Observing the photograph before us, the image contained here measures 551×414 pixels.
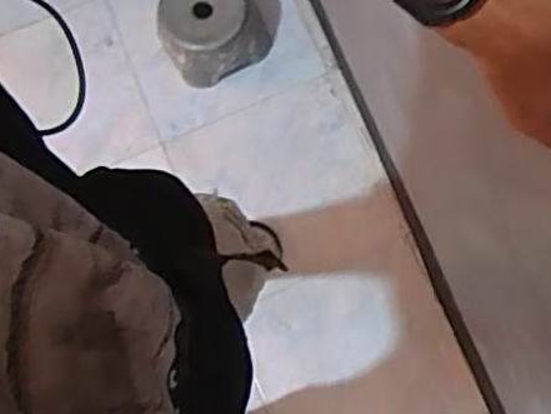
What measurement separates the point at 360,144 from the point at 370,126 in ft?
0.136

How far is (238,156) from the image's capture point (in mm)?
1485

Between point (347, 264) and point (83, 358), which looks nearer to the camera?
point (83, 358)

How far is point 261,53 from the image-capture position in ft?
4.936

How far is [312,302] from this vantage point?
4.659ft

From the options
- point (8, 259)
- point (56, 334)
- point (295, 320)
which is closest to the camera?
point (8, 259)

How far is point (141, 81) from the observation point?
59.82 inches

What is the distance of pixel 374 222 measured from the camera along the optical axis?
142.5 cm

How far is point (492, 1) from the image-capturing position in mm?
371

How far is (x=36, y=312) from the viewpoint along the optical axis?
0.338 meters

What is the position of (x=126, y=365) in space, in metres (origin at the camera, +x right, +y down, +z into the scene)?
(-0.078, 0.083, 0.401)

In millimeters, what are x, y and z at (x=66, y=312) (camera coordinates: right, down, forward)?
(-98, 49, 358)

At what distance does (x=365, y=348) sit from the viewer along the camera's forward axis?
1.409 metres

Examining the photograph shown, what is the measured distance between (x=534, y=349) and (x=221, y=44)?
0.849m

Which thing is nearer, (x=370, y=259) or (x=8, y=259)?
(x=8, y=259)

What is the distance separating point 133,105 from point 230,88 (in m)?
0.204

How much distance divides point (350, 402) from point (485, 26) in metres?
1.108

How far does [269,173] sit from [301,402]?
449 mm

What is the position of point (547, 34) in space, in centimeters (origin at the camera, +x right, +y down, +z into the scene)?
(14.7, -9.3, 36.5)

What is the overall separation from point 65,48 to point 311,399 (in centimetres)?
87.3

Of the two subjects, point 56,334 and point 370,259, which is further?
point 370,259

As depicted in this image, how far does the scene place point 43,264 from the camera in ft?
1.092

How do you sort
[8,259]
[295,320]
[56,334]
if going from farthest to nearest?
[295,320], [56,334], [8,259]
